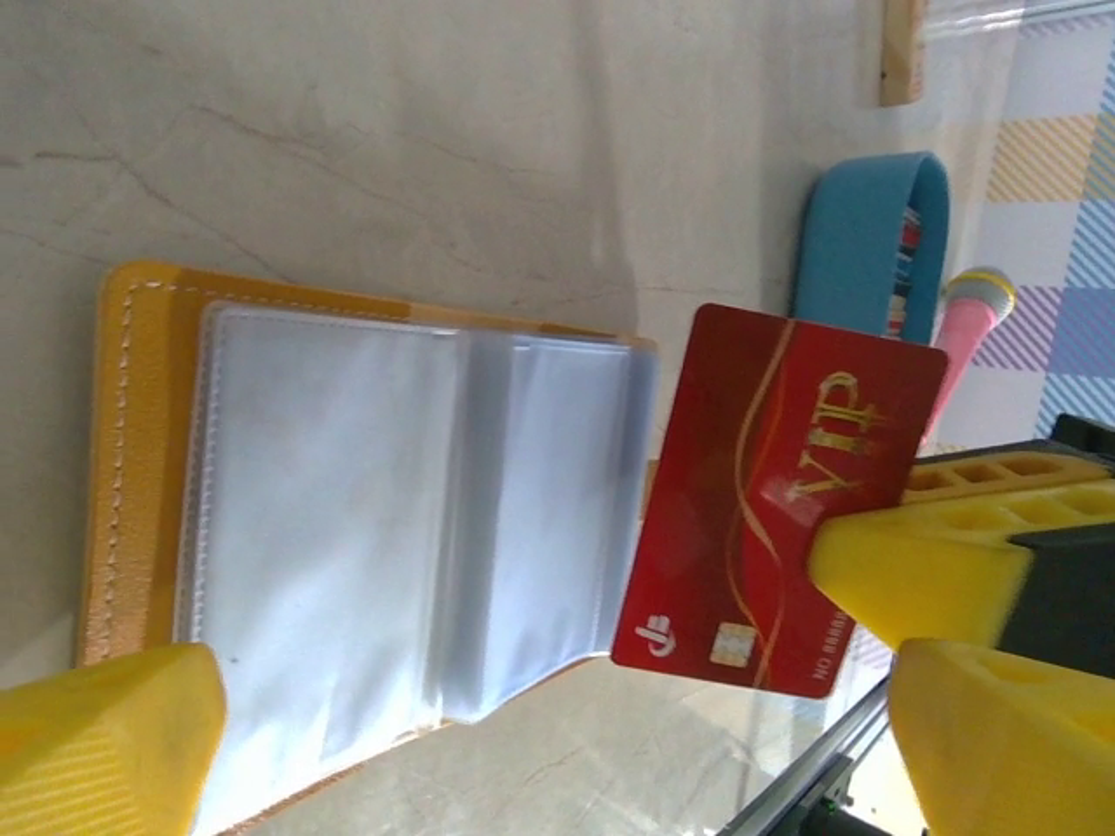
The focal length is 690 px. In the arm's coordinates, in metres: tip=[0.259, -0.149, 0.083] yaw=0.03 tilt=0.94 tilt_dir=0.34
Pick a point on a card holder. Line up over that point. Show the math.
Card holder: at (412, 514)
Where the gripper would land: (307, 572)
Error right in the image: about 0.027 m
Error up in the image: about 0.003 m
Image right, in the arm's axes = (cos(yaw), sin(yaw)) = (cos(0.03), sin(0.03)) = (1.000, 0.030)
Image up, in the arm's axes = (-sin(yaw), cos(yaw)) = (-0.030, 1.000)
Move = error right * image right + error up * image up = 0.027 * (1.000, 0.030) + 0.003 * (-0.030, 1.000) = (0.027, 0.004) m
Target = tip + move = (0.259, -0.149) + (0.027, 0.004) = (0.286, -0.145) m
Length of the move = sqrt(0.027^2 + 0.004^2) = 0.027 m
Lined up already (within 0.02 m)? 0.027 >= 0.02, so no
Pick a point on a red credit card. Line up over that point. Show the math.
Red credit card: at (798, 418)
Where the gripper would land: (307, 572)
Error right in the image: about 0.079 m
Error up in the image: about 0.024 m
Image right, in the arm's axes = (cos(yaw), sin(yaw)) = (cos(0.03), sin(0.03)) = (1.000, 0.030)
Image up, in the arm's axes = (-sin(yaw), cos(yaw)) = (-0.030, 1.000)
Move = error right * image right + error up * image up = 0.079 * (1.000, 0.030) + 0.024 * (-0.030, 1.000) = (0.078, 0.026) m
Target = tip + move = (0.259, -0.149) + (0.078, 0.026) = (0.337, -0.123) m
Length of the move = sqrt(0.078^2 + 0.026^2) = 0.082 m
Lined up already (within 0.02 m)? 0.082 >= 0.02, so no
